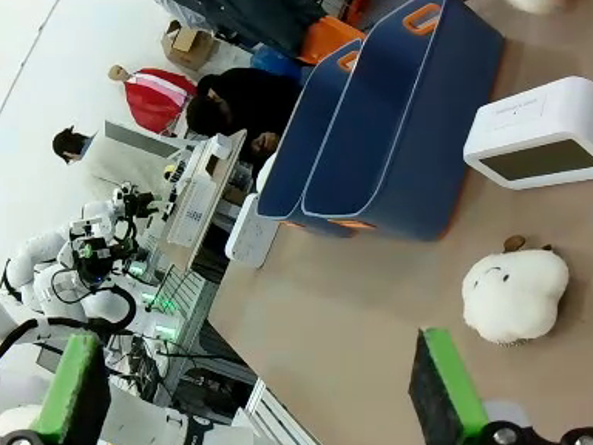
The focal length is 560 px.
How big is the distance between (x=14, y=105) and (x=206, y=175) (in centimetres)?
196.9

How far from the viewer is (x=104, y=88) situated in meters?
3.61

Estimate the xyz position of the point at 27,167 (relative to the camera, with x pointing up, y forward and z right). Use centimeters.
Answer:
(35.9, 348.4, -182.2)

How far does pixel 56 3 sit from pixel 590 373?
12.783 ft

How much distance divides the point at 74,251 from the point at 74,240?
0.03 metres

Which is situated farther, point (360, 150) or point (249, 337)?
point (249, 337)

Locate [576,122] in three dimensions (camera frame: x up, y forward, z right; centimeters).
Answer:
(6.5, 35.0, 19.5)

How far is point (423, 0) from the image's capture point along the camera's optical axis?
0.62m

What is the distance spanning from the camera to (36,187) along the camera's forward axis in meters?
3.52

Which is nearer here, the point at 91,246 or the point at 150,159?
the point at 91,246

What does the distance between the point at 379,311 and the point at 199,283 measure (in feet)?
5.63

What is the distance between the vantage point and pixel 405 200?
0.53 metres

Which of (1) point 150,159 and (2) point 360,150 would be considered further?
(1) point 150,159

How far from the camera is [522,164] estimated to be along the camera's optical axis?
0.43 meters

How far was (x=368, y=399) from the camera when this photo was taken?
57.1 cm

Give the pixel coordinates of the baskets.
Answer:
(396,124)

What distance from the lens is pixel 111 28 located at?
355.7 centimetres

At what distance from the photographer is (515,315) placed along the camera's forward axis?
0.38 m
